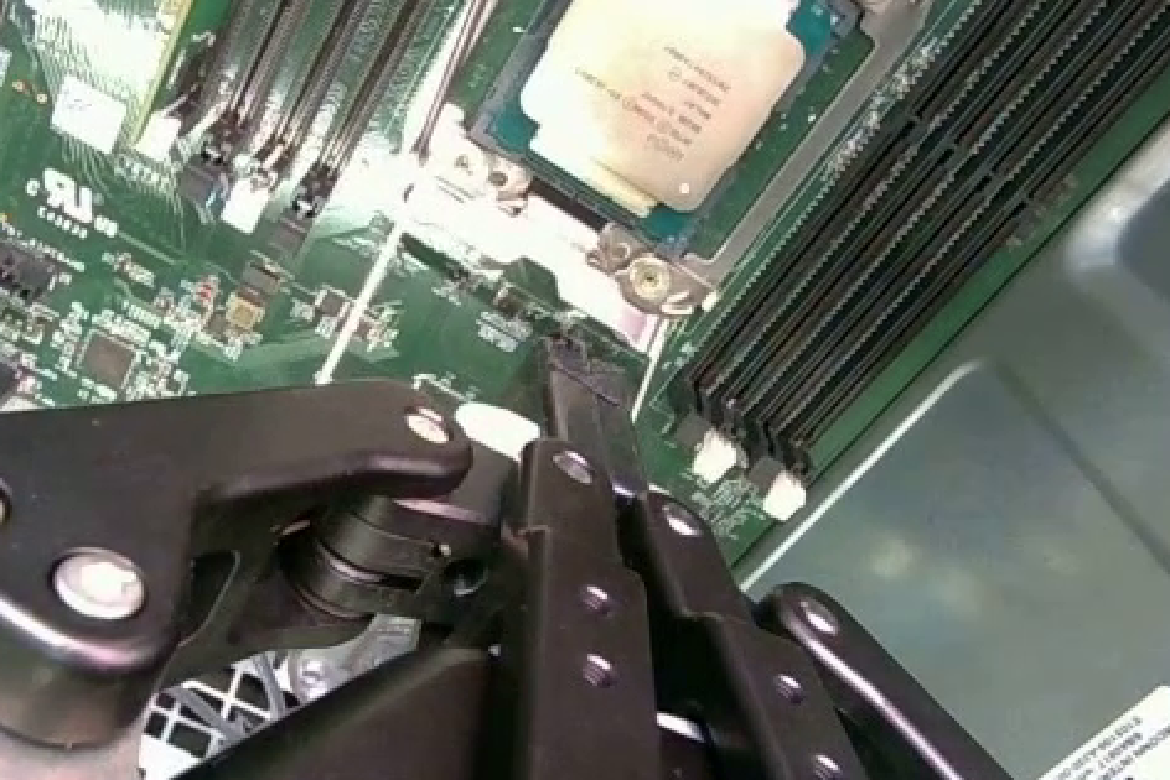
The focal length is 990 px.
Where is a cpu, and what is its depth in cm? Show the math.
Location: (668, 87)
Edge pixels: (571, 2), (757, 134)
Size in pixels = √((757 − 571)² + (134 − 2)²) = 228 px
Physical size ≈ 4.3 cm
Depth = focal length × physical size ÷ size in pixels = 990 × 4.3 ÷ 228 = 18.7 cm
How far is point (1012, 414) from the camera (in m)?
0.20
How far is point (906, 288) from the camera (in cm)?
21.2
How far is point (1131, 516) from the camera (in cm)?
16.1
